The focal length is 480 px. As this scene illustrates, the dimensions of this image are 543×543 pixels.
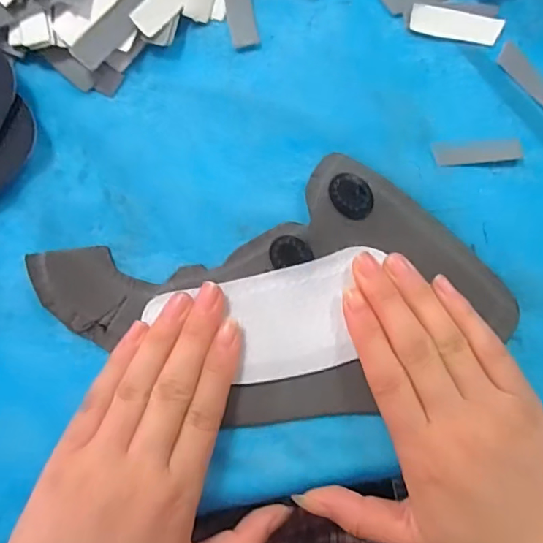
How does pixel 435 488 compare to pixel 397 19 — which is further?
pixel 397 19

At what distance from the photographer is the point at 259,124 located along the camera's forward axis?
0.819 feet

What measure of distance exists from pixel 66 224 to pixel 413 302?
0.18m

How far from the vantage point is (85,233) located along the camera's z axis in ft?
0.84

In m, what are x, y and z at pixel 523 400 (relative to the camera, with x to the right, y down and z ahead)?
(0.116, 0.059, 0.209)

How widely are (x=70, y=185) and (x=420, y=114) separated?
180 mm

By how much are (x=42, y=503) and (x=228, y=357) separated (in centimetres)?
10.0

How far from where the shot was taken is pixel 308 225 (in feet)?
0.79

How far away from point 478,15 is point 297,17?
3.62 inches

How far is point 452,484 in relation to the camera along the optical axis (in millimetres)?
205

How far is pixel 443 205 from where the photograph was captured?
24.1 centimetres

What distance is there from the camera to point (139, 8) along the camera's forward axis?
0.24 metres

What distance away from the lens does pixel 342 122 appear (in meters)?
0.24

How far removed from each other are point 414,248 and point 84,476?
0.18 meters

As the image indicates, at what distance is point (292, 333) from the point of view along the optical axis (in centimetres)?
24.0

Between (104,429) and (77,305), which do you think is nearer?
(104,429)

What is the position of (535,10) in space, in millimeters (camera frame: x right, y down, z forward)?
(137, -134, 243)

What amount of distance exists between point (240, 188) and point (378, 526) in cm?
17.9

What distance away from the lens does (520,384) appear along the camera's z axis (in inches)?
8.31

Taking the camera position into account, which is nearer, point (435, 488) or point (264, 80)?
point (435, 488)

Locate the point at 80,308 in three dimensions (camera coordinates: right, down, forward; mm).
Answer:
(-93, 19, 249)
